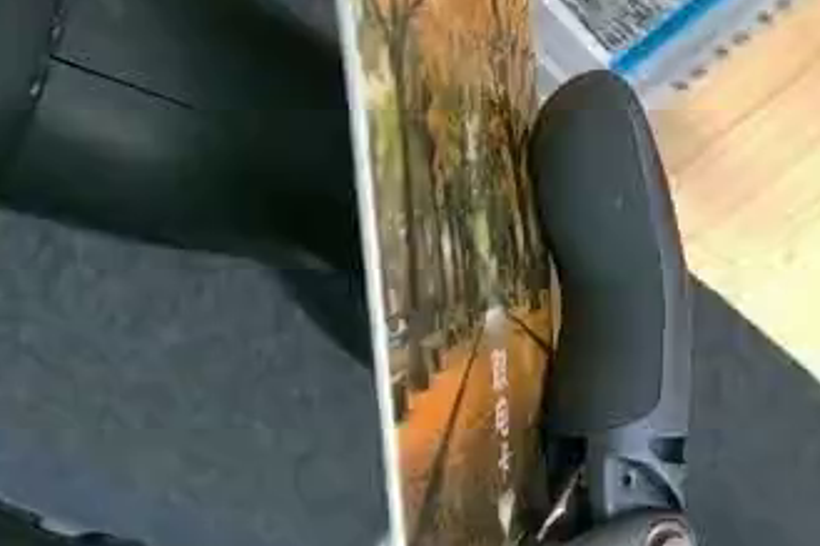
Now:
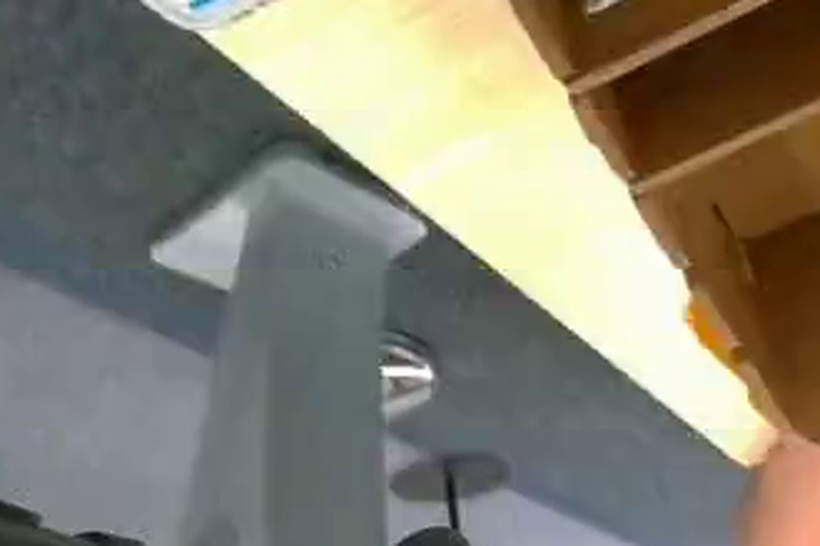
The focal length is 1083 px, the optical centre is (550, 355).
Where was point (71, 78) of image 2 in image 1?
[293, 378]
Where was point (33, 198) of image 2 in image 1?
[261, 505]
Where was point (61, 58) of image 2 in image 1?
[283, 360]
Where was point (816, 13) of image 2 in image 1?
out of view
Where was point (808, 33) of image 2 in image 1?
out of view
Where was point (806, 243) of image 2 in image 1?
out of view
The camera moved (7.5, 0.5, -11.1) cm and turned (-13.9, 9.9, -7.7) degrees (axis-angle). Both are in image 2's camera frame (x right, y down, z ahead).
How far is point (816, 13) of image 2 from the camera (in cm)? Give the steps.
In image 1: out of view, so can't triangulate
Estimated depth ≈ 21.2 cm
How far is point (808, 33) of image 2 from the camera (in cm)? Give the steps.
In image 1: out of view, so can't triangulate
Estimated depth ≈ 21.1 cm
